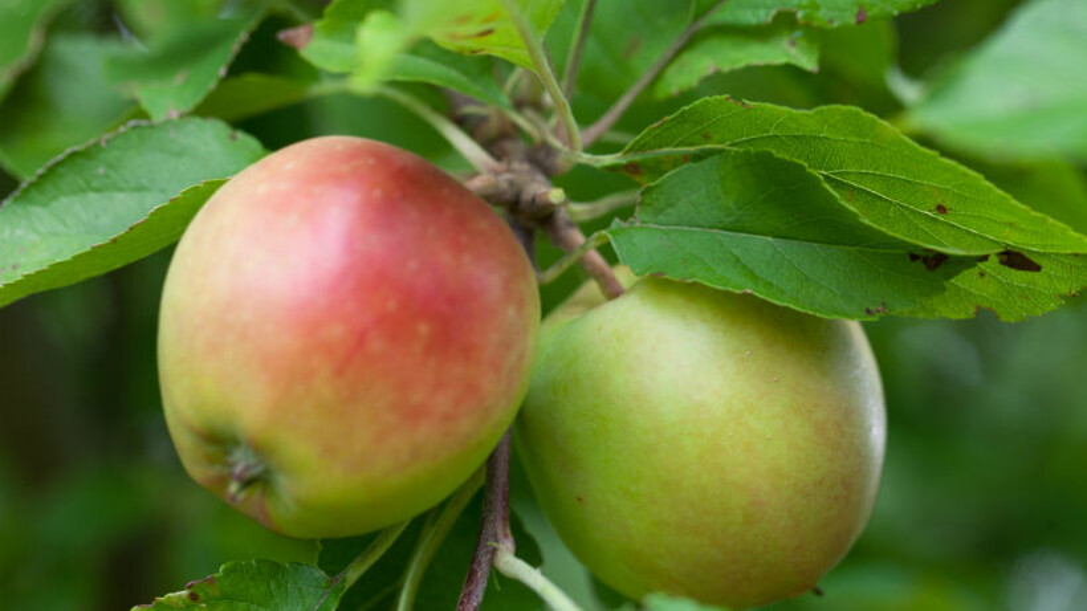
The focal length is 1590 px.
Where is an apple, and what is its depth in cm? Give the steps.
Location: (345, 335)
Edge pixels: (257, 518), (424, 161)
Apparent size = sqrt((424 - 257)^2 + (518 - 161)^2) = 394 px
Real size: about 6.5 cm
Distance = focal length * real size / apparent size = 1590 * 6.5 / 394 = 26.2 cm
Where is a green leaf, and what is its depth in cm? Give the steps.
Location: (774, 239)
Edge pixels: (639, 207), (1085, 282)
Apparent size = sqrt((1085 - 639)^2 + (282 - 207)^2) = 452 px
Real size: about 8.2 cm
Distance = focal length * real size / apparent size = 1590 * 8.2 / 452 = 28.8 cm
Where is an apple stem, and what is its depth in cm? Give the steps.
Location: (587, 255)
Edge pixels: (552, 215), (619, 294)
Apparent size = sqrt((619 - 552)^2 + (294 - 215)^2) = 104 px
Real size: about 2.2 cm
Distance = focal length * real size / apparent size = 1590 * 2.2 / 104 = 33.6 cm
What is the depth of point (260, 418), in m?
0.256
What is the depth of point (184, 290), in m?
0.268
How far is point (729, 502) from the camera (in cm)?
29.3
